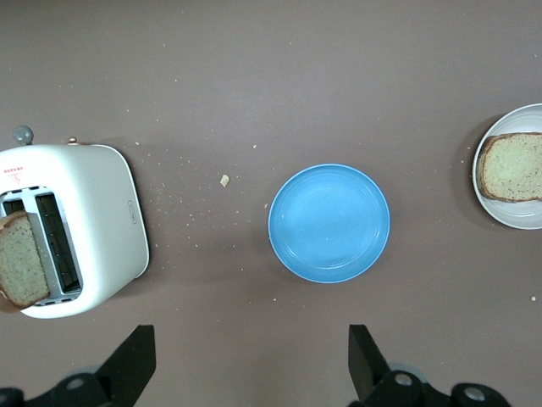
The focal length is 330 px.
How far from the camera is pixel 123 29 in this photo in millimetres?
515

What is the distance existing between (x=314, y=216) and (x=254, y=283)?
0.520 feet

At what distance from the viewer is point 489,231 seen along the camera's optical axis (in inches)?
21.77

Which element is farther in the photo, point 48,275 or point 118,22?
point 118,22

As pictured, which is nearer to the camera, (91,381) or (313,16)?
(91,381)

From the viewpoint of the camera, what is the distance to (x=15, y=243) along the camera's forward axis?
378mm

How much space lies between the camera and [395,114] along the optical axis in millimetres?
527

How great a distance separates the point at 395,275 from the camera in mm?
569

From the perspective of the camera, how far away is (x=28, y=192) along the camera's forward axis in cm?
39.8

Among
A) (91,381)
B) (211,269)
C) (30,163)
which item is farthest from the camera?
(211,269)

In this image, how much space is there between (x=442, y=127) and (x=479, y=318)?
34.2cm

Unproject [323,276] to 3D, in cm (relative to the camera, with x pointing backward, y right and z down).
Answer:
(-55.6, 8.5, 11.8)

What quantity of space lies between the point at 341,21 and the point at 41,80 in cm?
49.1

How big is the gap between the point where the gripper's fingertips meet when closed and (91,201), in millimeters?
342

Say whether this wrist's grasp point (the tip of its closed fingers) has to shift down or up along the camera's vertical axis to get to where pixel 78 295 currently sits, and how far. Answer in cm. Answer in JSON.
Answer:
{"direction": "down", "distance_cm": 5.1}

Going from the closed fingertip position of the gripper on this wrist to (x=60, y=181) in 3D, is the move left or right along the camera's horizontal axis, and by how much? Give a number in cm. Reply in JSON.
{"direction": "left", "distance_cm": 24.6}

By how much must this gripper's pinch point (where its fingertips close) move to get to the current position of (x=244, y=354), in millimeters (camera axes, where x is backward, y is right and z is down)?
(-434, -43, 206)

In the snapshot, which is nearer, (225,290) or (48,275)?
(48,275)

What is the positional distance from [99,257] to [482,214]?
0.59m

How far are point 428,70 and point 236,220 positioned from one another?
0.39m

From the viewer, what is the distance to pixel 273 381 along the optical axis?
605 millimetres

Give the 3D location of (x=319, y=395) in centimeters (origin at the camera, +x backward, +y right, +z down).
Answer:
(-60.7, 8.6, 35.1)

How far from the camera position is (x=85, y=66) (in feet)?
1.72

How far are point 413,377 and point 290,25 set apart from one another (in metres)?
0.53

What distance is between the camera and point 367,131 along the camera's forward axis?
20.94 inches

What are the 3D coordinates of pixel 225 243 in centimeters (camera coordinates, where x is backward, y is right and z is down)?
(-56.7, -8.3, 6.3)

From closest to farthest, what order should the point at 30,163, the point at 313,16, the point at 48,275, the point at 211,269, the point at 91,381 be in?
1. the point at 91,381
2. the point at 30,163
3. the point at 48,275
4. the point at 313,16
5. the point at 211,269
